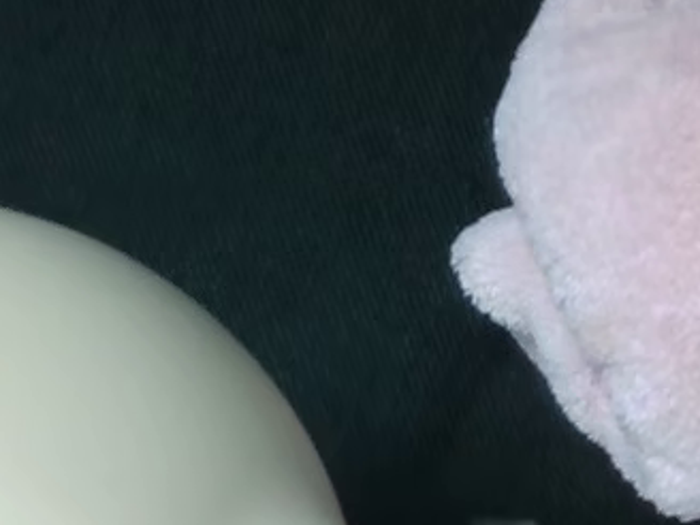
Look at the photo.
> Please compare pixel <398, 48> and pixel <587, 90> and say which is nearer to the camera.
Pixel <587, 90>
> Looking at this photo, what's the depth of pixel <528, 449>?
32.1 cm
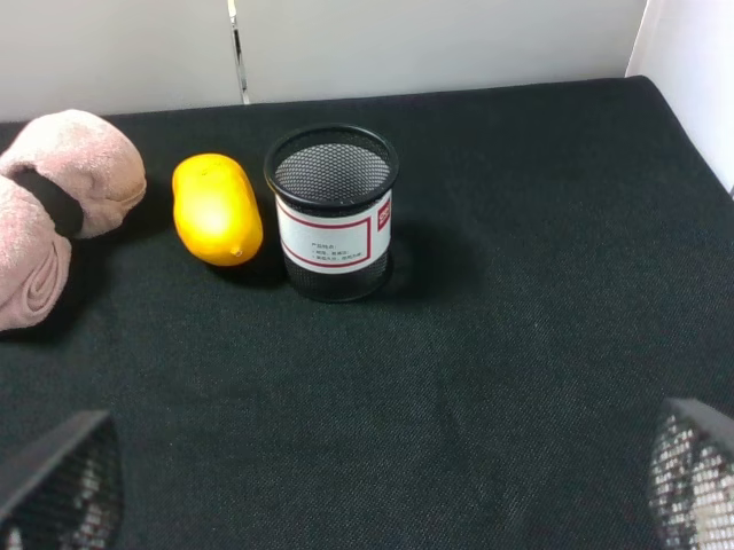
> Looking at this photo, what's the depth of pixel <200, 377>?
45.4 cm
